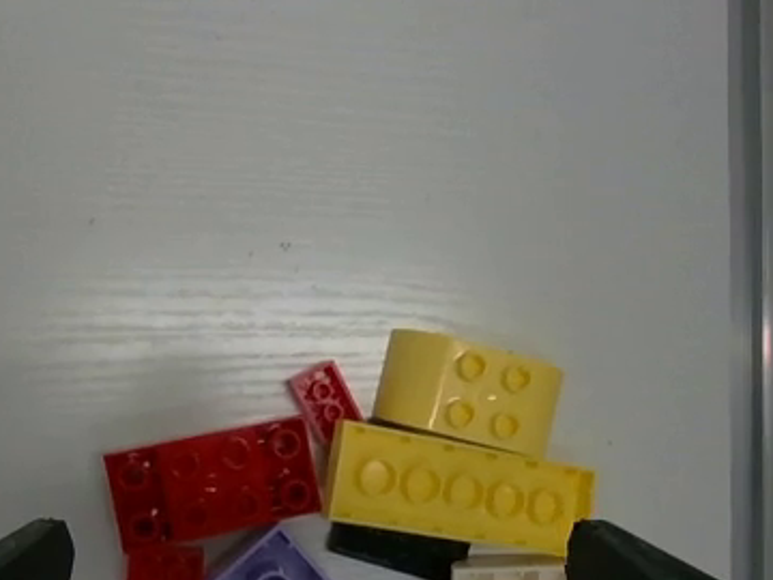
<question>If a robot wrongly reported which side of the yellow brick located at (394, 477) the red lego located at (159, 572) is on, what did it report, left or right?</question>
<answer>right</answer>
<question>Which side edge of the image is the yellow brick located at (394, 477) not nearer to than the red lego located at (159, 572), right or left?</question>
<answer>left</answer>
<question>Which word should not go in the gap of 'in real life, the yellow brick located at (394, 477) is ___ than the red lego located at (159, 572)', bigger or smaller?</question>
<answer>smaller</answer>
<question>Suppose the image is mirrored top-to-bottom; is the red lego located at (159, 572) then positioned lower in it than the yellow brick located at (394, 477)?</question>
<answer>no</answer>
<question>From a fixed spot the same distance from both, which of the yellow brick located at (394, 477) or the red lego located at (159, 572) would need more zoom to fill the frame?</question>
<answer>the red lego</answer>
